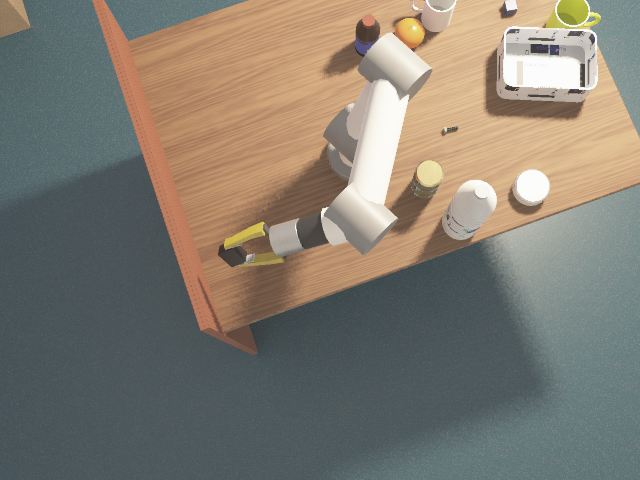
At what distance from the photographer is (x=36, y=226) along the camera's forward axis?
287.6cm

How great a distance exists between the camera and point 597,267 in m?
2.809

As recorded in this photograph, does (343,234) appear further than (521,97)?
No

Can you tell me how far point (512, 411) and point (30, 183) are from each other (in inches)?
72.36

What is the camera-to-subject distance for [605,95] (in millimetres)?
2045

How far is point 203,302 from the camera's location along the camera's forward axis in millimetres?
1756

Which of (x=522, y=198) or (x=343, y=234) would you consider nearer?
(x=343, y=234)

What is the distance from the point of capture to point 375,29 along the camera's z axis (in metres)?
1.961

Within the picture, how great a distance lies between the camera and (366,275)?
1974 mm

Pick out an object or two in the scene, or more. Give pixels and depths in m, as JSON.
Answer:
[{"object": "block", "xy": [232, 255], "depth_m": 1.760}, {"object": "can", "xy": [531, 187], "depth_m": 1.969}]

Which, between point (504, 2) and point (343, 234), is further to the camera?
point (504, 2)

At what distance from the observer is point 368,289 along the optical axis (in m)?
2.811

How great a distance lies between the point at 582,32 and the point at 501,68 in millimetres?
213

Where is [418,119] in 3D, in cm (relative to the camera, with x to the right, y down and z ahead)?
(24.5, -29.9, 204.3)

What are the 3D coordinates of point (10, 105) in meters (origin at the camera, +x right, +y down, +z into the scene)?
(-1.114, -0.484, 2.960)

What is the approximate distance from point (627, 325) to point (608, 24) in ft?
3.559

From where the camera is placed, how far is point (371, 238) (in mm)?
1621

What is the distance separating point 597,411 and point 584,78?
3.960ft
